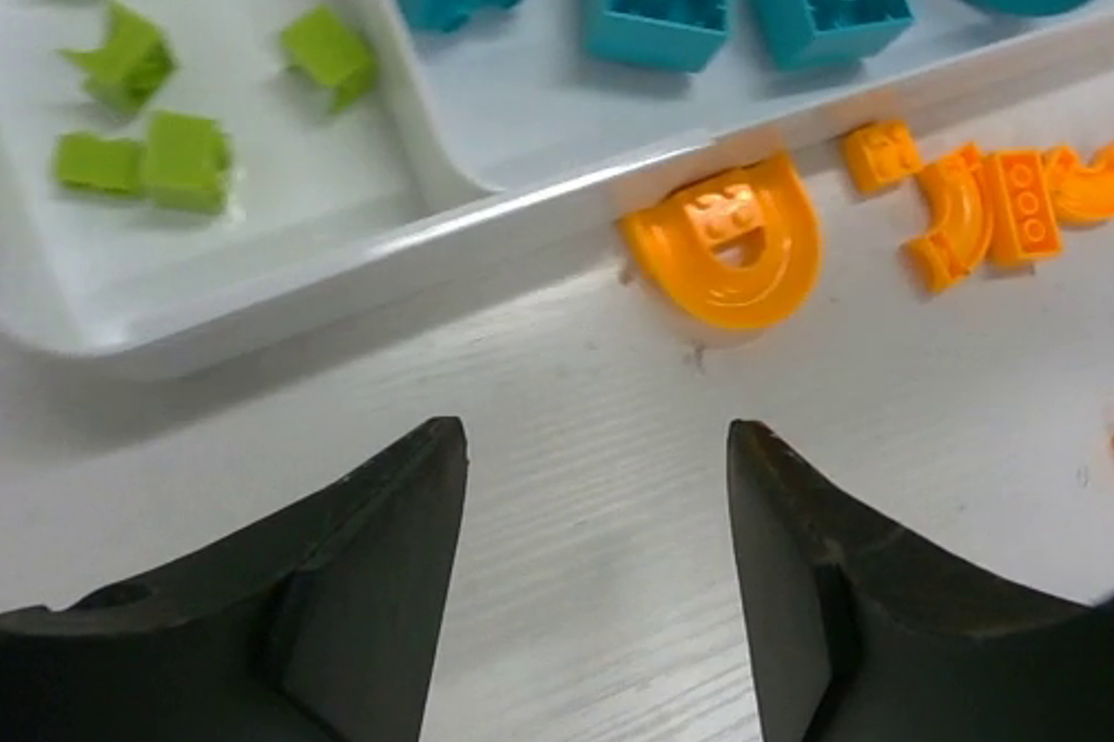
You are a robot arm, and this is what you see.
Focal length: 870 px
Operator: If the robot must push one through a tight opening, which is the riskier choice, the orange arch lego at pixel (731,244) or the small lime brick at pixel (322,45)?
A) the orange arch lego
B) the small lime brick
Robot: A
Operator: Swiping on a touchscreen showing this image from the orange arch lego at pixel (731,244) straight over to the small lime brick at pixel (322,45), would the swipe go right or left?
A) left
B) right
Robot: A
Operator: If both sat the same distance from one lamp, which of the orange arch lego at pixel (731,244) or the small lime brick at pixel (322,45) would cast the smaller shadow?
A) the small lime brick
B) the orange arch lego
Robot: A
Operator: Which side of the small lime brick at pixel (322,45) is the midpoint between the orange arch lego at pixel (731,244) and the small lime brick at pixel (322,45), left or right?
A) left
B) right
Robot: B
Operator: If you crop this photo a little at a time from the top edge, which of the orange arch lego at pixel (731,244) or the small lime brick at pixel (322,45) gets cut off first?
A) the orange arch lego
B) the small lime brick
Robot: B
